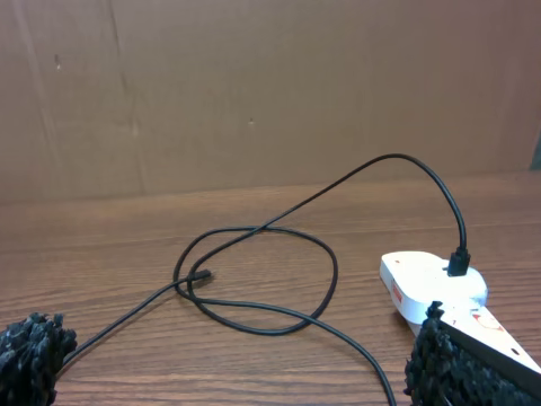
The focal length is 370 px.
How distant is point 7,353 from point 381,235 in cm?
46.0

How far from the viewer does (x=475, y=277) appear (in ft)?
1.02

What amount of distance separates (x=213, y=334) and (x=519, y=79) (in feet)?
1.94

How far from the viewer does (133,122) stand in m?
0.58

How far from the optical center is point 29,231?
1.704 ft

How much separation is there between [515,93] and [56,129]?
2.413 ft

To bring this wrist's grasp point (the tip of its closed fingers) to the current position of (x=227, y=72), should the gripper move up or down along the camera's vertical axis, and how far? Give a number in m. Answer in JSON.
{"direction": "up", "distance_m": 0.234}

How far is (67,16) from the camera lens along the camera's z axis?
1.662 feet

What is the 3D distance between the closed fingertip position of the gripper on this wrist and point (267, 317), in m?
0.27

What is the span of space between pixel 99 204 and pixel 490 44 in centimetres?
66.0

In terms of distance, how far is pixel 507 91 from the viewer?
23.58 inches

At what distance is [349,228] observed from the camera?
502mm

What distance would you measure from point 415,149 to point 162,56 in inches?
17.03

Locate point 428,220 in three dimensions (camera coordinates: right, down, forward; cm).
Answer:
(21.4, 2.4, 51.5)

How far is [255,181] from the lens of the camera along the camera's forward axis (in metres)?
0.63

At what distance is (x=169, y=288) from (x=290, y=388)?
0.17 meters

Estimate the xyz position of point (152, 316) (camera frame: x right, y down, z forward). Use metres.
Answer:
(-0.118, 0.113, 0.357)

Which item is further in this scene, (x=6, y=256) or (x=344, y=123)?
(x=344, y=123)

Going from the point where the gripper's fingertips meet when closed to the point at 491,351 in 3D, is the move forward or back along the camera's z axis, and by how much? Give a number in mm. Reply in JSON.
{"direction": "back", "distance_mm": 18}

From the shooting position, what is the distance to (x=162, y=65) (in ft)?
1.79

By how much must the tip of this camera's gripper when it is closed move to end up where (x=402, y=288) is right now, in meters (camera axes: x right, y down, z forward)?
(0.118, 0.037, 0.221)

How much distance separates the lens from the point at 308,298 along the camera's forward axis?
0.38 m

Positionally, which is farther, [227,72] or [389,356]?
[227,72]

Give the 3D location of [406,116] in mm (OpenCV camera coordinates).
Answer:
(216, -138, 604)

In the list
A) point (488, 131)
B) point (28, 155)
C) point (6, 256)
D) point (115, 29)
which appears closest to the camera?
point (6, 256)

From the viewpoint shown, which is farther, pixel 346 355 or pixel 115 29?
pixel 115 29

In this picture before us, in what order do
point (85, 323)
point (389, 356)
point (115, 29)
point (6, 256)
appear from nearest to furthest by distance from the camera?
point (389, 356), point (85, 323), point (6, 256), point (115, 29)
